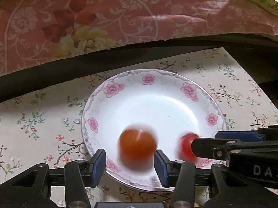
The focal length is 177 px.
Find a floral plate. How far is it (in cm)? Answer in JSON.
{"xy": [155, 77], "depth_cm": 26.9}
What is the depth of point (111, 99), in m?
0.249
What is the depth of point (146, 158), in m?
0.185
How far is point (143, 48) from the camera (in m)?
0.283
